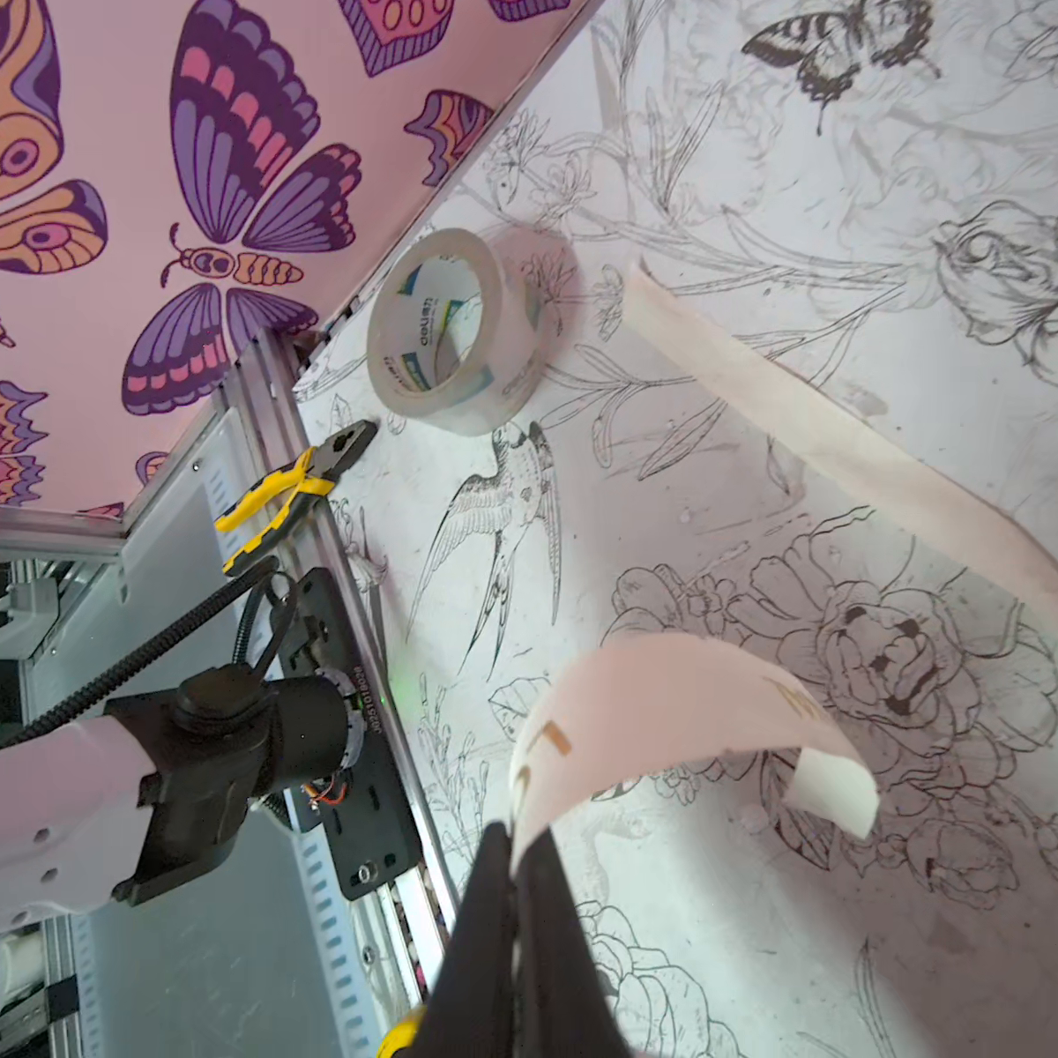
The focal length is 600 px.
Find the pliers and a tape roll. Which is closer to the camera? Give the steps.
Pliers: at (311, 472), depth ~ 43.8 cm
Tape roll: at (452, 324), depth ~ 39.2 cm
Depths: 39.2 < 43.8
Answer: tape roll
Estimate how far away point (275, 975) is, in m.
0.420
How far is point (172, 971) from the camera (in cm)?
49.6
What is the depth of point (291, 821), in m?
0.425
